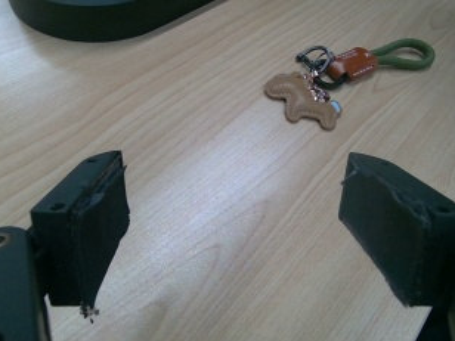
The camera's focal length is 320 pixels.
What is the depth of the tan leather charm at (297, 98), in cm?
23.7
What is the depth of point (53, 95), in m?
0.22
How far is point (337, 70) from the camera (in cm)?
24.5
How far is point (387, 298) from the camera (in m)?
0.17
